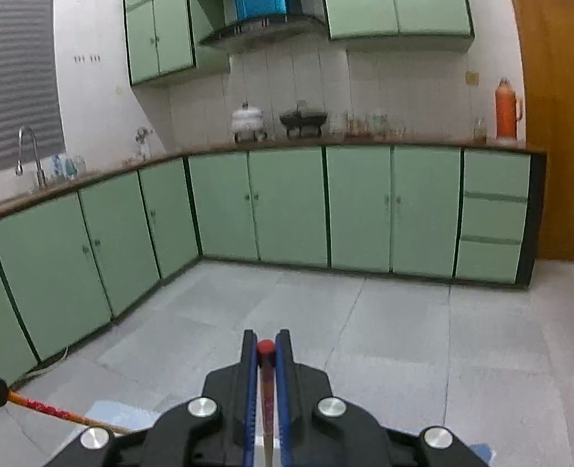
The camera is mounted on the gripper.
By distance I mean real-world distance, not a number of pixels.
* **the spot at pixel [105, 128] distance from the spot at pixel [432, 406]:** 252 centimeters.
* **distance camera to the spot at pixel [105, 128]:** 214 centimeters.
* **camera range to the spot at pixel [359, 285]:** 189 centimeters.
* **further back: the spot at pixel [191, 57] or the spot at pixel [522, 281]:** The spot at pixel [191, 57].
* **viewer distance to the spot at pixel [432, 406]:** 101 centimeters.
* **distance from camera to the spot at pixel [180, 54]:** 205 centimeters.
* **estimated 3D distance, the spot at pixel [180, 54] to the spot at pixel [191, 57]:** 9 centimeters.
